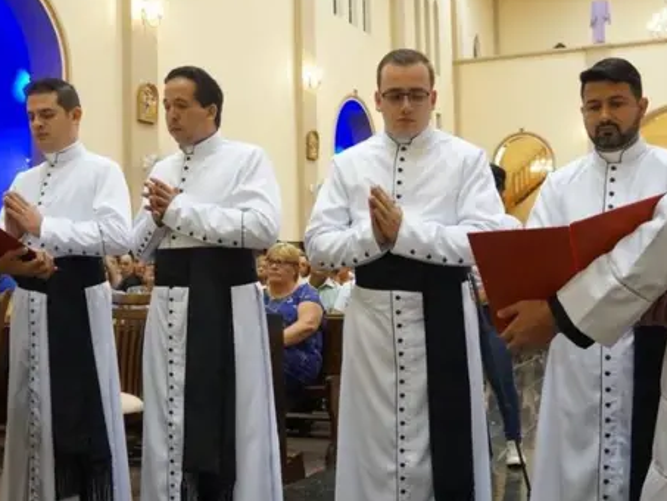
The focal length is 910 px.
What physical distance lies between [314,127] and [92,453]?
973cm

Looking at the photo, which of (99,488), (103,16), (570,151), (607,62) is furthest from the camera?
(570,151)

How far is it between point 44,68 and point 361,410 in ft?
20.5

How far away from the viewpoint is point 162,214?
10.7 ft

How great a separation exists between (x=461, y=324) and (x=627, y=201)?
0.66 metres

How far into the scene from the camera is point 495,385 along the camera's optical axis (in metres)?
5.09

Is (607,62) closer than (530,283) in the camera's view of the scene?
No

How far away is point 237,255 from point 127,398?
1.95 metres

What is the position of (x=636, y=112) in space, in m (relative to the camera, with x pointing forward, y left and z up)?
(2.97, -0.99, 0.45)

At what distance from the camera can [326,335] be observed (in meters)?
6.09

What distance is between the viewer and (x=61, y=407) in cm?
343

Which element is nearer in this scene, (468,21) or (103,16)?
(103,16)

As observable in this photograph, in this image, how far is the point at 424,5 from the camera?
18.3 metres

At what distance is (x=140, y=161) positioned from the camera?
8.98 metres

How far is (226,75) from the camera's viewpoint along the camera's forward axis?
1078 centimetres

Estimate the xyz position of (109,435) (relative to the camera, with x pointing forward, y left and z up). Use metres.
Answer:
(3.62, 0.89, -0.74)

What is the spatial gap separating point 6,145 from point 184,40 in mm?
2588

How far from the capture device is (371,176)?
3164 millimetres

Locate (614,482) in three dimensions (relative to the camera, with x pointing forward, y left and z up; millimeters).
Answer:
(2771, -861, -710)

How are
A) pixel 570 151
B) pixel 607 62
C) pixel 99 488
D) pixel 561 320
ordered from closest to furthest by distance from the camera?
pixel 561 320 < pixel 607 62 < pixel 99 488 < pixel 570 151

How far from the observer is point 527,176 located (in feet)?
69.4

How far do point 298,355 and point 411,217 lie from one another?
281cm

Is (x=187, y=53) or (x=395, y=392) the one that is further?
(x=187, y=53)
